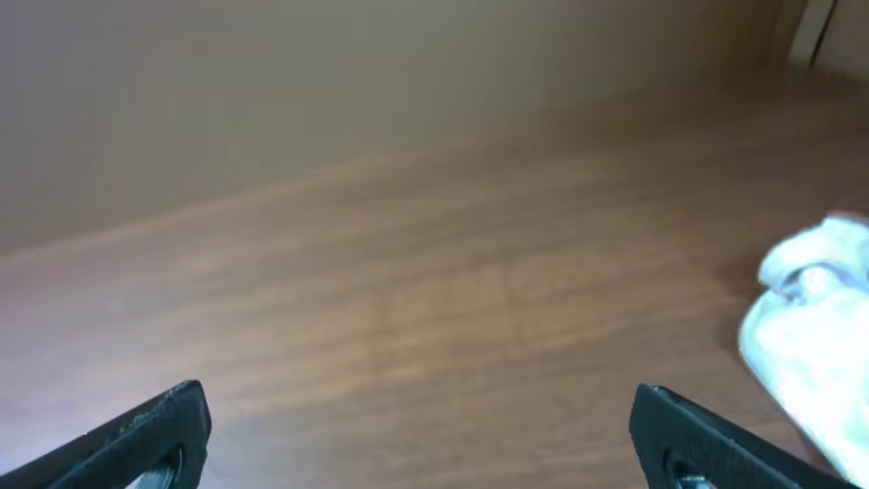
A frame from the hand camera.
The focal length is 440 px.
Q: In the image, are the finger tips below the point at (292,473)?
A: no
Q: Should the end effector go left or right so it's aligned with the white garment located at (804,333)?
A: right
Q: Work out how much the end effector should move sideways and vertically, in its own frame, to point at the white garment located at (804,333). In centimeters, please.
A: 21.2 cm to the right, 7.9 cm down
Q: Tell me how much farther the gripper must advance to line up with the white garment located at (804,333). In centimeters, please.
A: 13.4 cm
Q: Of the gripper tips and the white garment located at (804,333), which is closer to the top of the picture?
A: the white garment located at (804,333)
